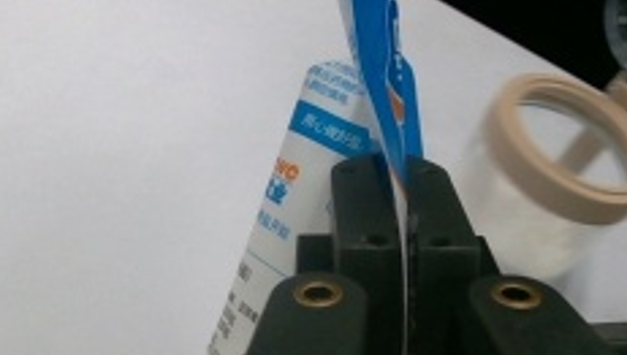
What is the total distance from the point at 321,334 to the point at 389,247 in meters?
0.020

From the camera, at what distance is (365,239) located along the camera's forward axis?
0.087 meters

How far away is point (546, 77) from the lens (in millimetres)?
280

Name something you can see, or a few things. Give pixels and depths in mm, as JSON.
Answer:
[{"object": "jar", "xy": [568, 150], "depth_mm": 279}]

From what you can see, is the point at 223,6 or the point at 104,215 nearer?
the point at 104,215

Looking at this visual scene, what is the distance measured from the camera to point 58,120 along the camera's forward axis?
0.308 metres

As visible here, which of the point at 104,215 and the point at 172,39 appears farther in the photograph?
the point at 172,39

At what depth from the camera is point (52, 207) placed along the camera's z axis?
0.274 metres

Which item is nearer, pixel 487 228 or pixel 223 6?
pixel 487 228

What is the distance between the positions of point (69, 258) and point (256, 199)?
9.3 centimetres

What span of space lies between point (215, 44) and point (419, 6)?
0.181 metres

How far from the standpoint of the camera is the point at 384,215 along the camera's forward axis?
0.094 metres

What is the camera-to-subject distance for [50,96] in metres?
0.317

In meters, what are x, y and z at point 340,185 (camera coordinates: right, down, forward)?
(0.005, 0.002, 0.104)

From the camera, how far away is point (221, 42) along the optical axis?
38.1 cm

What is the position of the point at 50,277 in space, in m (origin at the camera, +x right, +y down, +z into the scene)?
(-0.111, 0.043, 0.251)

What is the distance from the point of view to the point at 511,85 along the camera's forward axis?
0.875 feet

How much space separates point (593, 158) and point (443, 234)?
22.2cm
